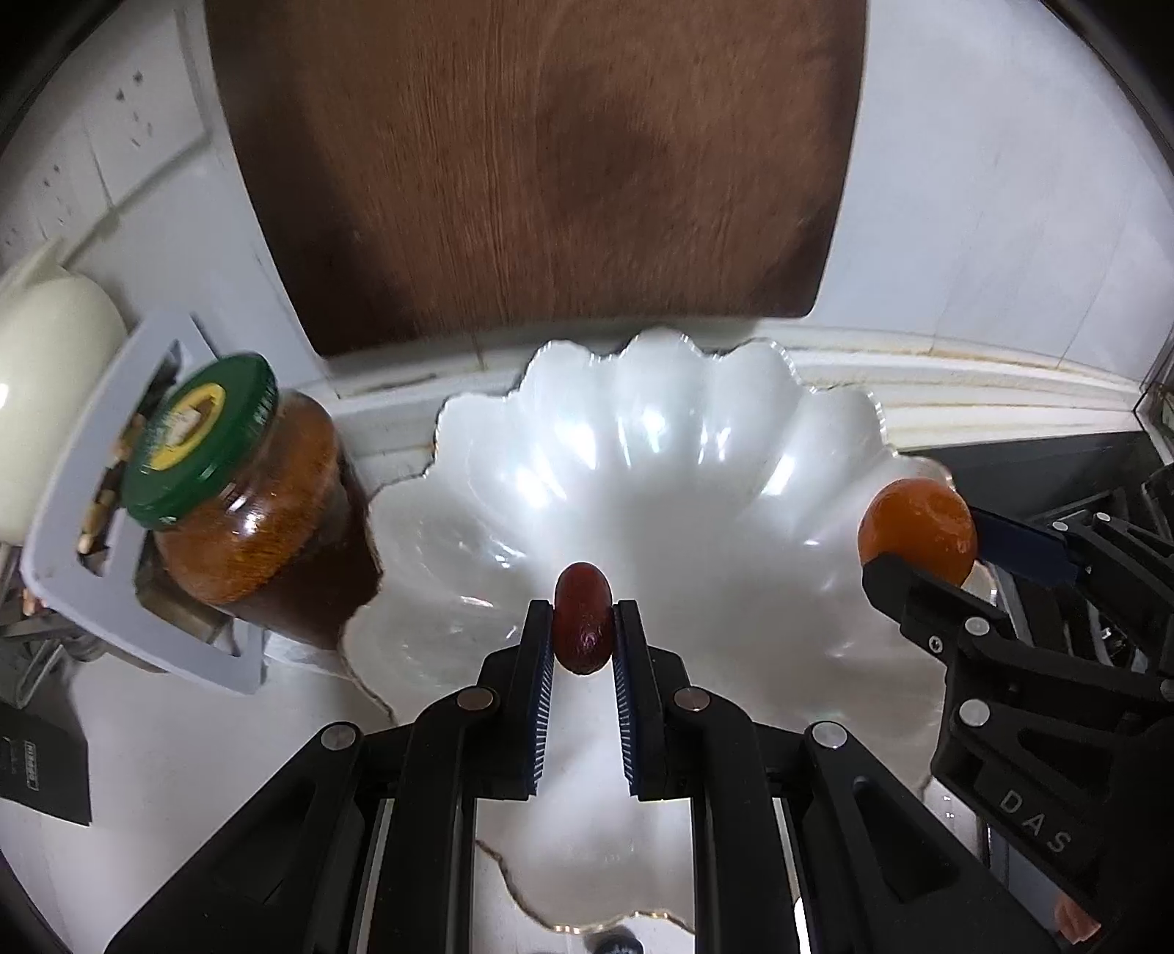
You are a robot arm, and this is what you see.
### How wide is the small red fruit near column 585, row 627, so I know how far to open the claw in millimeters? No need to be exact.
approximately 15 millimeters

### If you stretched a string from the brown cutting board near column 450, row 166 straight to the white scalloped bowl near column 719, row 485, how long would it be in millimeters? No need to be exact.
approximately 214 millimeters

